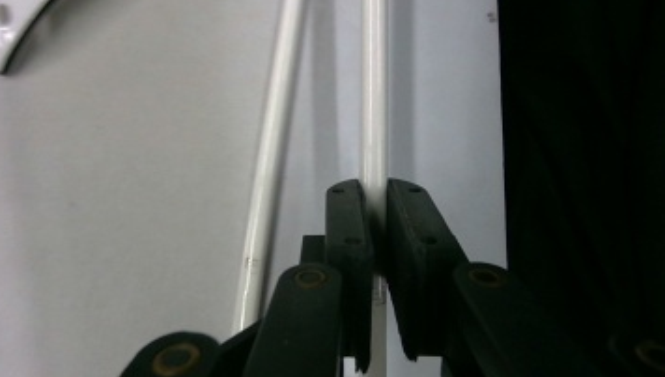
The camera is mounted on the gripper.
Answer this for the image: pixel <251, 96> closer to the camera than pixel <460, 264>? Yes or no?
no
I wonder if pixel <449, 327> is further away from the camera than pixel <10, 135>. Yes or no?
no
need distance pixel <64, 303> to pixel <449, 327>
about 0.13 m
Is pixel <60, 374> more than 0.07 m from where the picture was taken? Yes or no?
yes
